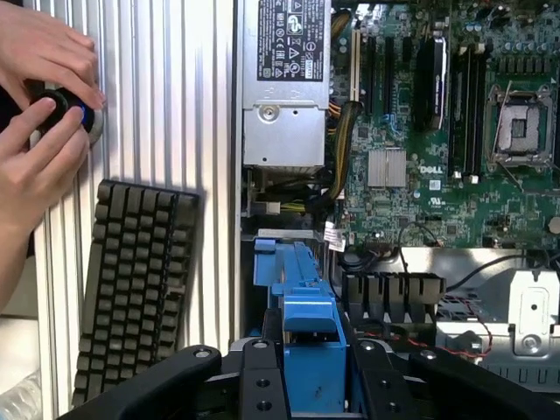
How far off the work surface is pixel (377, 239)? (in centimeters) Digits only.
1.7
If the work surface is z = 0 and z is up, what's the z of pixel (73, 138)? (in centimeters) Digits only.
6.0
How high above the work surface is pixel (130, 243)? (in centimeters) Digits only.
3.1
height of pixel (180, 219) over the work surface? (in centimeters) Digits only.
2.7
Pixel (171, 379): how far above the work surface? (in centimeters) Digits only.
35.4
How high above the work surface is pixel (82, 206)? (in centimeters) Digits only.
0.0
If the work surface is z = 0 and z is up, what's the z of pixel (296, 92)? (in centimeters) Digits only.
16.8
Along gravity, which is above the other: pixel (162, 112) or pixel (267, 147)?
pixel (267, 147)
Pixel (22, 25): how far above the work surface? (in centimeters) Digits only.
4.3
